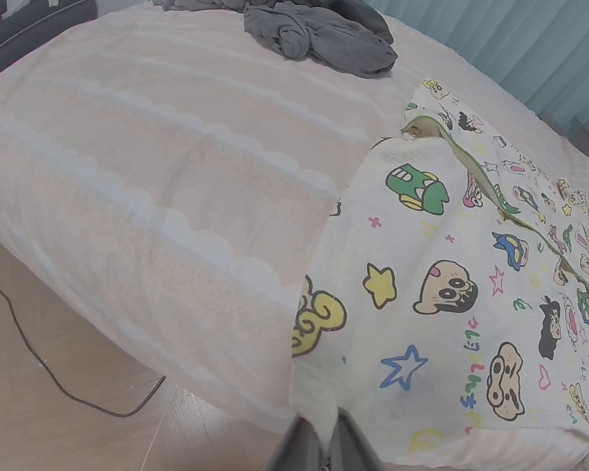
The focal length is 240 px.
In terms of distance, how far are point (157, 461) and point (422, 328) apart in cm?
55.6

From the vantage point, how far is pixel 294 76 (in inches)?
9.99

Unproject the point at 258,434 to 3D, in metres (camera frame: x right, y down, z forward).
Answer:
(-0.085, 0.397, 0.384)

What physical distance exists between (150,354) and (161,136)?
0.500ft

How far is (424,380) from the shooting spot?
0.09 meters

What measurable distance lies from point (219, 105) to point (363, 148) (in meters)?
0.12

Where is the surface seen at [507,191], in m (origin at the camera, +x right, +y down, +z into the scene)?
(0.257, -0.068, 0.231)

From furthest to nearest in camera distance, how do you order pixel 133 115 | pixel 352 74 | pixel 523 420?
pixel 352 74 → pixel 133 115 → pixel 523 420

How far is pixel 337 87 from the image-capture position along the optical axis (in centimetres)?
25.7

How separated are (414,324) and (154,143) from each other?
20.3 cm

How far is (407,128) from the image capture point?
0.743 feet

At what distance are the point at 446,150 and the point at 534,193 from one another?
0.25m

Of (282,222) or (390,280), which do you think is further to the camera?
(282,222)

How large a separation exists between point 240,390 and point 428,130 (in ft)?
0.90

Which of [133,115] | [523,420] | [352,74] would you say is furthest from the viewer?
[352,74]

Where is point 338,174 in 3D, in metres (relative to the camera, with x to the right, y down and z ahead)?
(0.031, -0.044, 0.171)

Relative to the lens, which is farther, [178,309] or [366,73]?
[366,73]

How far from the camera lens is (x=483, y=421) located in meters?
0.08

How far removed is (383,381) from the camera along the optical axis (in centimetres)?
9.1

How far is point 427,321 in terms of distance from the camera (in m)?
0.11

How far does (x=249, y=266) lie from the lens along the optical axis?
4.94 inches

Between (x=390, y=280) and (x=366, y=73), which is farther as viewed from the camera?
(x=366, y=73)

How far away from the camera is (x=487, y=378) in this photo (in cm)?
9.4
